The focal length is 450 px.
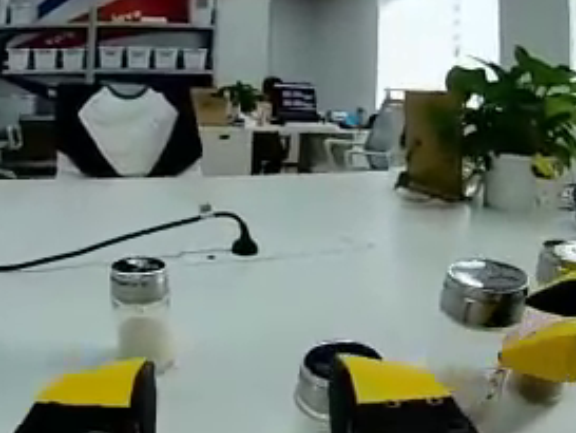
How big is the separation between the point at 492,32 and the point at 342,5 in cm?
248.7

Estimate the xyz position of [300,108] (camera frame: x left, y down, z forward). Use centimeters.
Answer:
(-10.6, -84.4, 342.2)

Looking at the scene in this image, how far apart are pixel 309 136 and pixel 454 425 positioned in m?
3.790

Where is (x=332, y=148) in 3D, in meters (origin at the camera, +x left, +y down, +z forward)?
(-0.317, -0.474, 3.108)

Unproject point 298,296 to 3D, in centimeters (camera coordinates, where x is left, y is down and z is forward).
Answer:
(-1.3, 9.0, 49.2)

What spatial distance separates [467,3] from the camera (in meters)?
3.004

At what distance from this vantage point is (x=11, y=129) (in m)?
3.908

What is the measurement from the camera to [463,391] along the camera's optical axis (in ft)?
0.798

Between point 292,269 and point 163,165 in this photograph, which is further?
point 163,165

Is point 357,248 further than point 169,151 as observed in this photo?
No

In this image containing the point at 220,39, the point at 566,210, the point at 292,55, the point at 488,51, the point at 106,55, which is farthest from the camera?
the point at 292,55

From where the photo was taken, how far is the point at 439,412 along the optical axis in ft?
0.257

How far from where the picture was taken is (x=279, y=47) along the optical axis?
534.8 centimetres

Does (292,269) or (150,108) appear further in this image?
(150,108)

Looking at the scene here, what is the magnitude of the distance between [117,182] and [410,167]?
728 millimetres

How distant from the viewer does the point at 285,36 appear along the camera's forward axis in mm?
5350

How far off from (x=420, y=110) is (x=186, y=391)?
36.55 inches

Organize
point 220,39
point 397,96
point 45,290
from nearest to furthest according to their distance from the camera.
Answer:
point 45,290 < point 397,96 < point 220,39

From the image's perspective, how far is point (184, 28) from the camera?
4757 mm

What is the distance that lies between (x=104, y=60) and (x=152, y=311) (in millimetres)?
4931

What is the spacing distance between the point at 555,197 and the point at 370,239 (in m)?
0.486

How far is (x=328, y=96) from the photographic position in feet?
17.774

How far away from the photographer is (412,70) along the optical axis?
3819 mm
